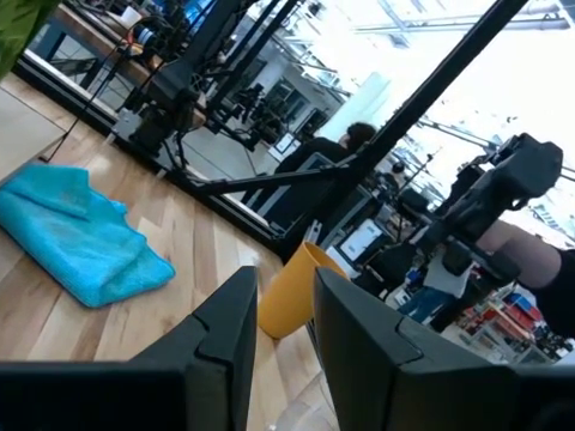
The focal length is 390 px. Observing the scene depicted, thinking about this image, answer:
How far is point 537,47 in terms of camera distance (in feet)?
11.06

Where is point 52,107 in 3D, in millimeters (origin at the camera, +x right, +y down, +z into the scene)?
(-388, -179, 607)

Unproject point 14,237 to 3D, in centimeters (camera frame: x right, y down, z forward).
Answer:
(-23.7, 1.9, 31.6)

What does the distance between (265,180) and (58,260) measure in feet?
1.59

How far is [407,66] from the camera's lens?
430.8 centimetres

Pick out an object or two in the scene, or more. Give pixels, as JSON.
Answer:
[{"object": "person", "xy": [552, 263]}]

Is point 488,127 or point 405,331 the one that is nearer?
point 405,331

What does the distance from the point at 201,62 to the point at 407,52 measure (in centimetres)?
415.2

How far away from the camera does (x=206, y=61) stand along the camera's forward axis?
0.70 meters

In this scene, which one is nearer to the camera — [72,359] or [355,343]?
[355,343]

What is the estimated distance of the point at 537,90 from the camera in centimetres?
372.0

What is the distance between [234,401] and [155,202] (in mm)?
575

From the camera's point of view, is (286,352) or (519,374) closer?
(519,374)

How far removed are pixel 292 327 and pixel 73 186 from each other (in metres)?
0.33

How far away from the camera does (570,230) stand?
4.00 meters

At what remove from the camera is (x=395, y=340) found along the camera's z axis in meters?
0.07

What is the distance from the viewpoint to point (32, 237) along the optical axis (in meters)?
0.32

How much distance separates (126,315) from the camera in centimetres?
34.9
